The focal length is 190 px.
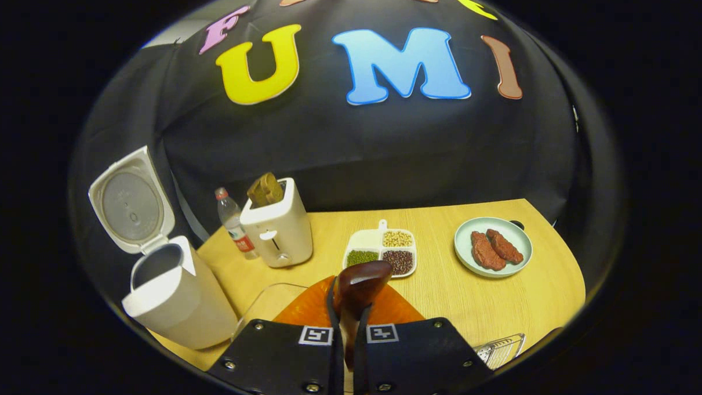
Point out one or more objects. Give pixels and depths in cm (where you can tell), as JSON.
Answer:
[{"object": "wire chopstick holder", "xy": [498, 347]}, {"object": "divided white tray", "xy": [379, 250], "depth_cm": 40.5}, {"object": "green plate", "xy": [517, 236]}, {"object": "wooden table", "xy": [531, 298]}, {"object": "small bottle", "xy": [232, 220], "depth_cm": 38.7}, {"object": "dark wooden spoon", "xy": [360, 281], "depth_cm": 7.3}]

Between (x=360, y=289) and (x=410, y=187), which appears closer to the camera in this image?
(x=360, y=289)

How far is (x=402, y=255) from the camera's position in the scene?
38.3 cm

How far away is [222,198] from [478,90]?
2.552 feet

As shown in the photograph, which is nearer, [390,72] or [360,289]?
[360,289]

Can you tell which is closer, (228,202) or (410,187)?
(228,202)

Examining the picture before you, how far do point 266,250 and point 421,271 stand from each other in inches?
13.23

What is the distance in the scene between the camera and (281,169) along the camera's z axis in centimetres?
57.2

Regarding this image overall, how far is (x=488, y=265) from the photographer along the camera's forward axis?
0.279m

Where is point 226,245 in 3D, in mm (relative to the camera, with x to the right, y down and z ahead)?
(-436, 192, 524)

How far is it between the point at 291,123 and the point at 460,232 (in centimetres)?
57.6

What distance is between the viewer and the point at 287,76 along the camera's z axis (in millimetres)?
416

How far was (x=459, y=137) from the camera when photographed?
0.451 m

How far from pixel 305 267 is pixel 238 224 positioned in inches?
8.18

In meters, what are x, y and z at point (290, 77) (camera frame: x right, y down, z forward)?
(-0.175, -0.403, 0.417)

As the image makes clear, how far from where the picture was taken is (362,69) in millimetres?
393

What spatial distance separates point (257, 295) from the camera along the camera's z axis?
0.326m

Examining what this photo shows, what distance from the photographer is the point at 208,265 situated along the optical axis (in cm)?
42.8
